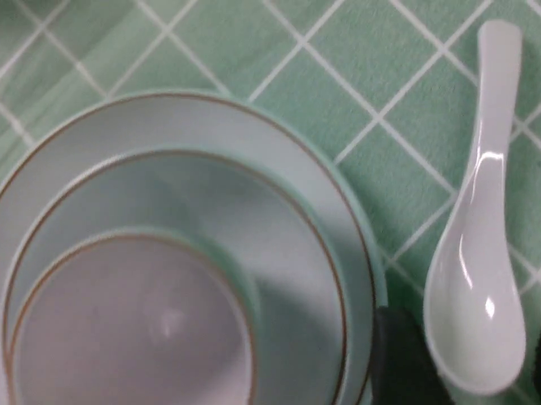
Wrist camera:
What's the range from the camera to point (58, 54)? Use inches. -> 9.5 inches
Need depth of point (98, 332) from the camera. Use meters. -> 0.150 meters
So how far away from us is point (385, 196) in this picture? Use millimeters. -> 221 millimeters
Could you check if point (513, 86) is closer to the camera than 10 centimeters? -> No
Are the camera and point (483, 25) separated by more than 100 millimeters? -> Yes
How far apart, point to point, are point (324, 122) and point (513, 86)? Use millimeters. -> 78 millimeters
